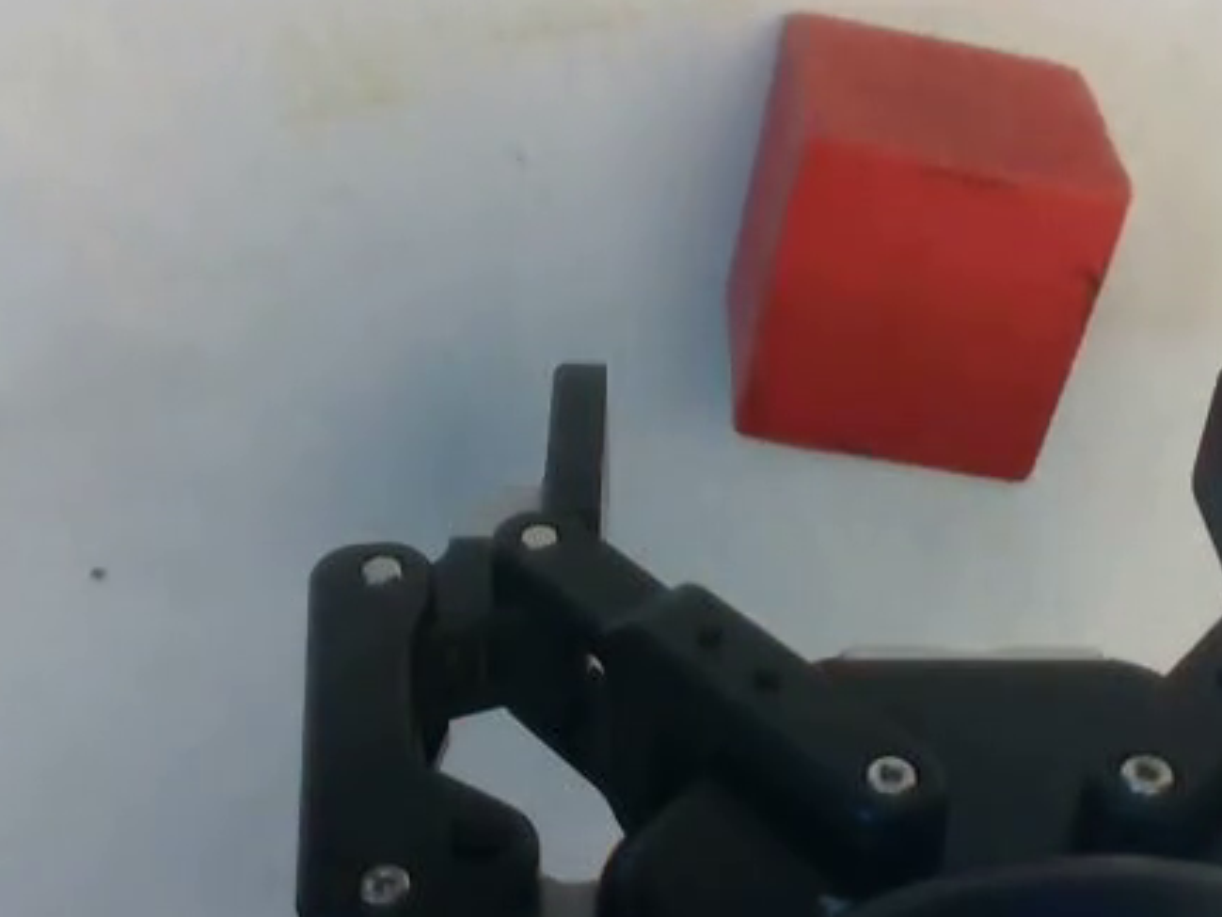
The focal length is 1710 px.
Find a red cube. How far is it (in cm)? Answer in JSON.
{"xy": [924, 249], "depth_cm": 24.2}
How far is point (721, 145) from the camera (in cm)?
29.0
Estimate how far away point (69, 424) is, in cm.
32.4
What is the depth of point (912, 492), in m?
0.333
